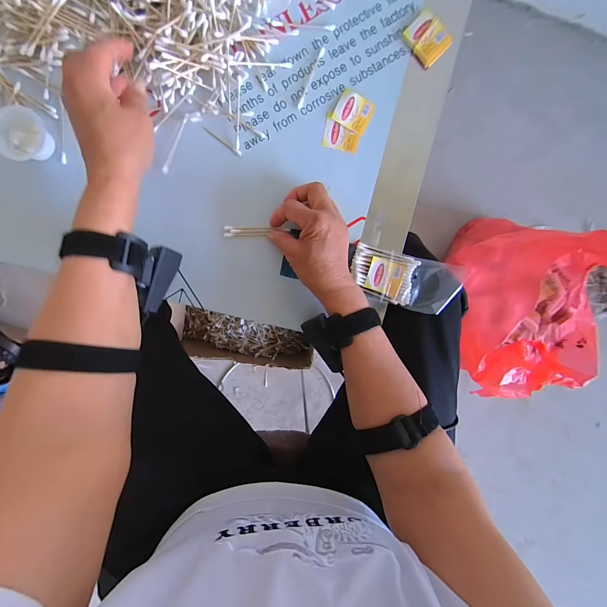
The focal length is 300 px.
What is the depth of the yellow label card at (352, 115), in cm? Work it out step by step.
Endpoints: (336, 103), (369, 122)
Real size: about 4.6 cm
Apparent size = sqrt((369 - 336)^2 + (122 - 103)^2) = 38 px
Depth = focal length * real size / apparent size = 300 * 4.6 / 38 = 36.3 cm
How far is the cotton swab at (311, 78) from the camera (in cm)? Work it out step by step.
Endpoints: (323, 46), (298, 110)
Real size: about 8.1 cm
Apparent size = sqrt((323 - 298)^2 + (110 - 46)^2) = 69 px
Depth = focal length * real size / apparent size = 300 * 8.1 / 69 = 35.2 cm
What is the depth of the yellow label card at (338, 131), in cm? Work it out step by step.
Endpoints: (323, 129), (359, 137)
Real size: about 4.5 cm
Apparent size = sqrt((359 - 323)^2 + (137 - 129)^2) = 37 px
Depth = focal length * real size / apparent size = 300 * 4.5 / 37 = 36.5 cm
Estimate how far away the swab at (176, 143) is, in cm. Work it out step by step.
Endpoints: (186, 114), (163, 173)
Real size: about 7.4 cm
Apparent size = sqrt((186 - 163)^2 + (173 - 114)^2) = 63 px
Depth = focal length * real size / apparent size = 300 * 7.4 / 63 = 35.2 cm
